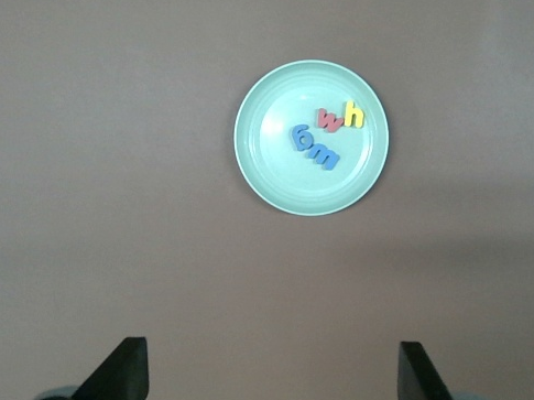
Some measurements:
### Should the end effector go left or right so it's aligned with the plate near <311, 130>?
That's right.

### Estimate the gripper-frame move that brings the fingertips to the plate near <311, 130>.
You'd move 0.023 m right, 0.120 m up and 0.421 m forward.

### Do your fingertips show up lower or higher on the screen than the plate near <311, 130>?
The fingertips are lower in the image.

